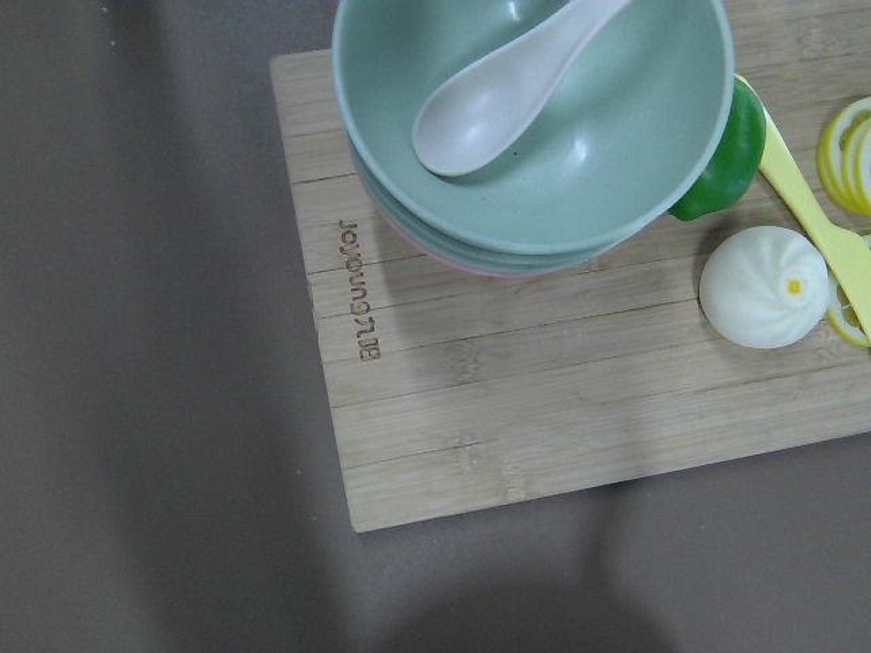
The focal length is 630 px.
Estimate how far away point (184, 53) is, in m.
0.317
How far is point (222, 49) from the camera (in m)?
0.318
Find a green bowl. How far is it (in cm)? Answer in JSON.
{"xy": [623, 136], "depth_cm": 25.6}
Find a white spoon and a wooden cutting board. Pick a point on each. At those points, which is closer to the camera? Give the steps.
White spoon: at (479, 112), depth ≈ 25.3 cm
Wooden cutting board: at (482, 393), depth ≈ 32.0 cm
Depths: 25.3 < 32.0
Answer: white spoon
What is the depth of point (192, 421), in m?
0.319
